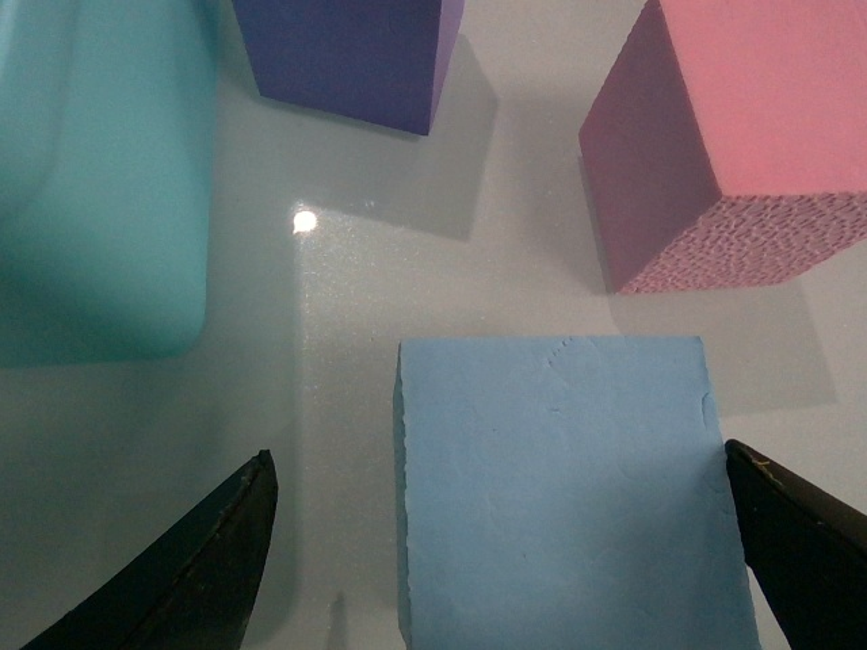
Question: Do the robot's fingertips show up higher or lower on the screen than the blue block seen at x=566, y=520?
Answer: higher

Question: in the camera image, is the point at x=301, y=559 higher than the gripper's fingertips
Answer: no

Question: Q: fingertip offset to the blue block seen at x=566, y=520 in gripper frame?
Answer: right: 1.4 cm; down: 0.5 cm; back: 1.3 cm

